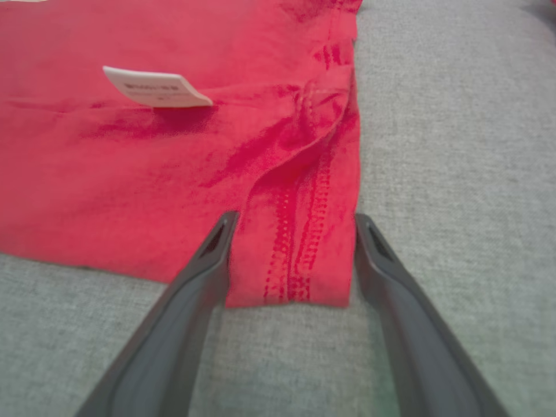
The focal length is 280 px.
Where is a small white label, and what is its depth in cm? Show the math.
Pixel: (154, 88)
Edge pixels: (113, 84), (203, 95)
Span in the image = √((203 - 113)² + (95 - 84)²) = 91 px
Actual span ≈ 3.6 cm
Distance = focal length × actual span / span in the image = 280 × 3.6 / 91 = 11.1 cm
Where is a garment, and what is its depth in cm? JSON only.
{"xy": [84, 178], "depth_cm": 11.6}
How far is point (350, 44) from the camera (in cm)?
16.1
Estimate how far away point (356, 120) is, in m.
0.125
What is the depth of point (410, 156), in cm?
11.6
